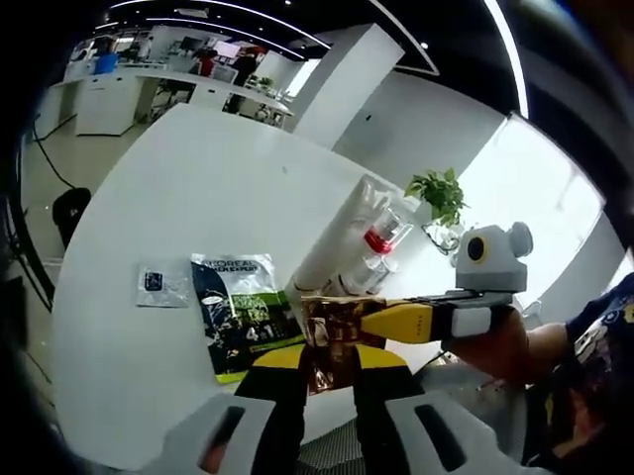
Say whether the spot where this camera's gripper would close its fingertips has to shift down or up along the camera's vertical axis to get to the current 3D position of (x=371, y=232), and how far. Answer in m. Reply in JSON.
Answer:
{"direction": "up", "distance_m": 0.072}

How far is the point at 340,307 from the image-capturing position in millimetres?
129

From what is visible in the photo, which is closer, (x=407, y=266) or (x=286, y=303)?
(x=286, y=303)

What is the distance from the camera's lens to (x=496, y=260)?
132 mm

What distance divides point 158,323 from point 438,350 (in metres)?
0.483

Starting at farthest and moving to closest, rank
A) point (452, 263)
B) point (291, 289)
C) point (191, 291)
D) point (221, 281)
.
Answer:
point (452, 263)
point (291, 289)
point (221, 281)
point (191, 291)

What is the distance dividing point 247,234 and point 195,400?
0.250 m

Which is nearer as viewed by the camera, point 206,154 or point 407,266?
point 206,154

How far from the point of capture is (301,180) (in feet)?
1.926

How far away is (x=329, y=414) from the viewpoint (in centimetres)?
18.0

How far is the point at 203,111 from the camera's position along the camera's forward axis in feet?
2.104

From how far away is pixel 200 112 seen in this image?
61.7 cm

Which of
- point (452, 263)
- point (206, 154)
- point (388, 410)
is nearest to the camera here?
point (388, 410)

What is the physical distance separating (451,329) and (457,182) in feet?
4.293

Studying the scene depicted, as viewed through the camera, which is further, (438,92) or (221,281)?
(438,92)

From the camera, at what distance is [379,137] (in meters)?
2.878

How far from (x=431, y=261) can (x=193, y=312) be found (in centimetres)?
78.9

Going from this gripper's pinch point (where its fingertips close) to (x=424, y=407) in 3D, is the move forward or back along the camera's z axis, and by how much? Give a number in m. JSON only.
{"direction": "back", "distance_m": 0.077}

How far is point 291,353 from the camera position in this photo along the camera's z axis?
0.310ft

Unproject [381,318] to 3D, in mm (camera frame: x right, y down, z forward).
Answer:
(33, 40, 117)

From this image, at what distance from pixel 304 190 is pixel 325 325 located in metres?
0.472

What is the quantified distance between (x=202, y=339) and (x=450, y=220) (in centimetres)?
126.7

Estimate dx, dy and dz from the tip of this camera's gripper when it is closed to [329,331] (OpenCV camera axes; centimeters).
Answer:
(0.4, 0.1, 0.1)

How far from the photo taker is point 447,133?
2.128 m

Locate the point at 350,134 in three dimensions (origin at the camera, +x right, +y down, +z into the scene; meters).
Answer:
(0.408, -2.057, 3.285)

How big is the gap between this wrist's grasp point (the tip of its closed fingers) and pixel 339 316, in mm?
14

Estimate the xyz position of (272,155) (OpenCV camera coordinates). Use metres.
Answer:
(-0.177, -0.309, 0.620)
